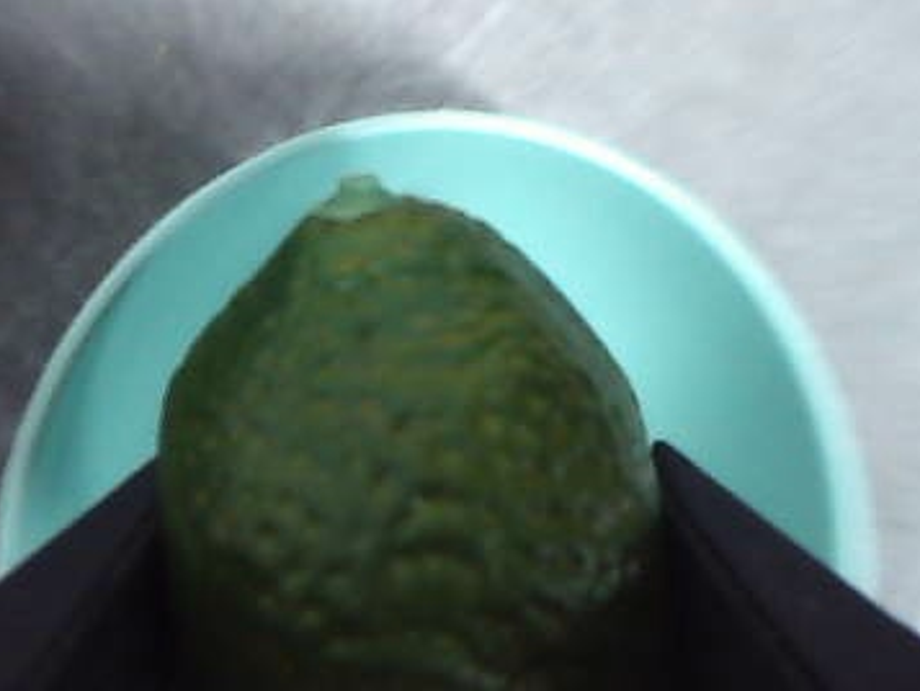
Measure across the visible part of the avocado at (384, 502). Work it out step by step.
Real span ≈ 4.3 cm
Endpoints: (162, 513), (656, 490)
Span in the image = sqrt((656 - 162)^2 + (513 - 490)^2) = 495 px
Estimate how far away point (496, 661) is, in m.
0.089
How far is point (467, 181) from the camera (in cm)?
17.8
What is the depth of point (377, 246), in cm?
11.2
